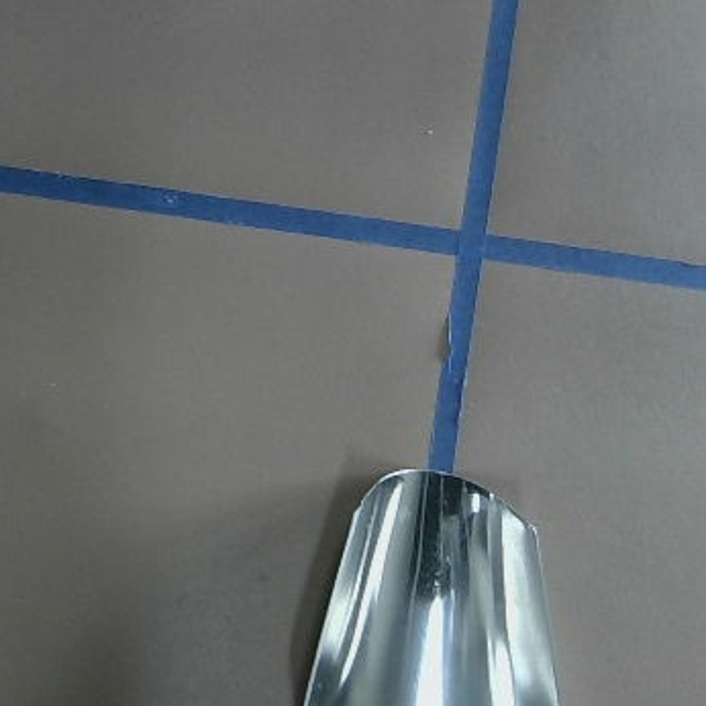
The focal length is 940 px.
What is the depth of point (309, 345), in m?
0.366
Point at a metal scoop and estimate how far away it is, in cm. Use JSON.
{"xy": [431, 672], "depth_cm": 34.4}
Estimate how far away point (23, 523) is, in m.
0.359
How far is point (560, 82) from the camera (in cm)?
37.4
